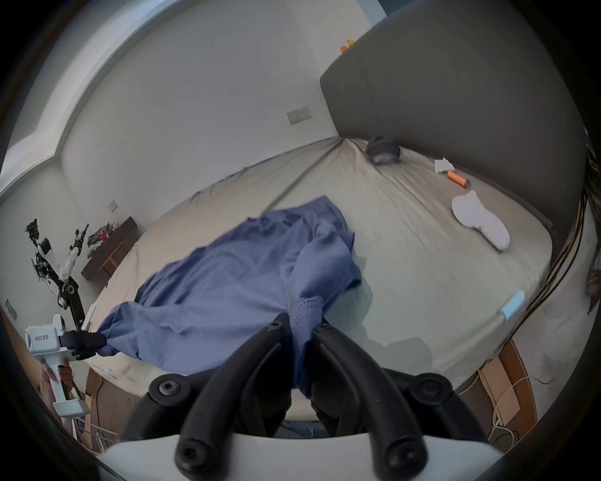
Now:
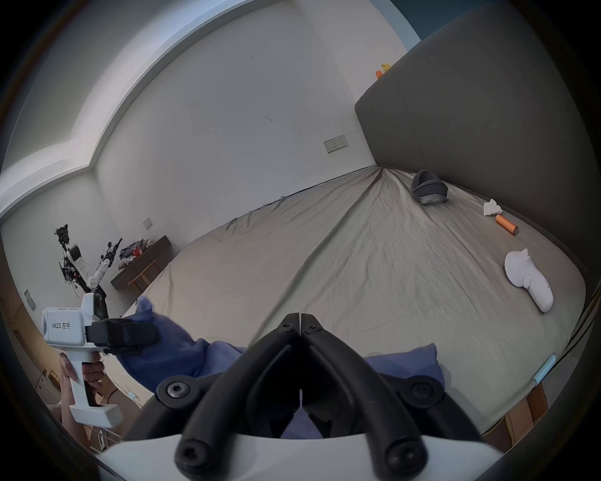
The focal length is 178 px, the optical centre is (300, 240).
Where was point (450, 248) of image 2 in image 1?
[397, 196]
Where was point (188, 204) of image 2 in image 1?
[152, 182]
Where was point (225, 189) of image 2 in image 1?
[188, 163]
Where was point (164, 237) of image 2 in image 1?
[130, 218]
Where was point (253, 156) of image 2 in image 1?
[216, 129]
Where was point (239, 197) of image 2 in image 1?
[202, 170]
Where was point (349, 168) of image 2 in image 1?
[311, 138]
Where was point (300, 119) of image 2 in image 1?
[264, 91]
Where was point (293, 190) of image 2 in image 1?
[255, 160]
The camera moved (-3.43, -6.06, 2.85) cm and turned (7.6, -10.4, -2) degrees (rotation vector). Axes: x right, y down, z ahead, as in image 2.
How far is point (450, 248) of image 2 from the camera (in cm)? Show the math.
Same point in image 1: (397, 196)
Lens distortion: too large to triangulate
Estimated depth ≈ 28.2 cm
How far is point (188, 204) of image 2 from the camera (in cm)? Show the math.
Same point in image 1: (152, 182)
Lens distortion: too large to triangulate
Estimated depth ≈ 151.7 cm
